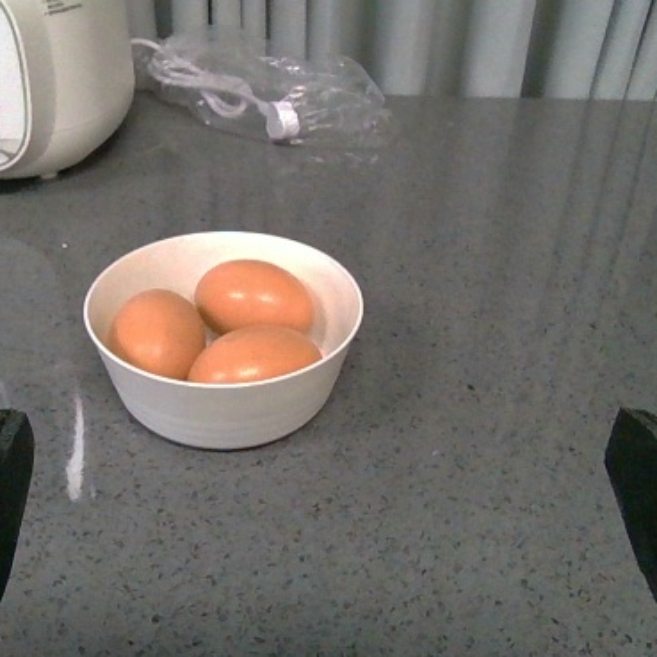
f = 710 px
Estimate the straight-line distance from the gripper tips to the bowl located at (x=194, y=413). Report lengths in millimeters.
172 mm
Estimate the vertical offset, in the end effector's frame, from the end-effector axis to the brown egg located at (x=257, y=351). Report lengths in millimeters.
down 96 mm
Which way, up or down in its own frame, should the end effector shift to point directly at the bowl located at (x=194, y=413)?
down
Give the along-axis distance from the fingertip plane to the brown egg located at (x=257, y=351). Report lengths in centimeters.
14.8 cm
